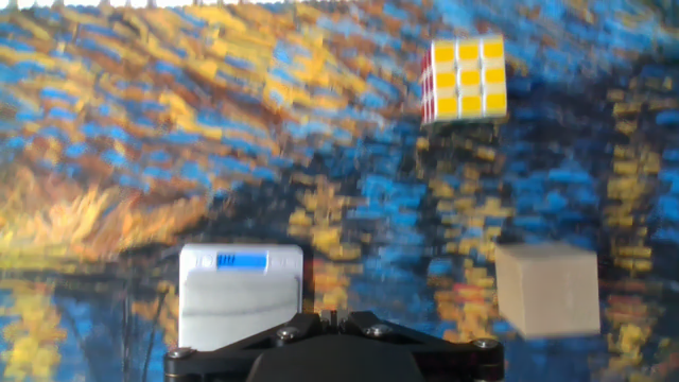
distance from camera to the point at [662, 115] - 0.421 metres
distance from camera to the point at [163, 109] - 0.417 metres
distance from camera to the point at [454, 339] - 0.428 metres
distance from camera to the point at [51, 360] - 0.426 metres
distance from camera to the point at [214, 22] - 0.414 metres
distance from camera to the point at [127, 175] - 0.419 metres
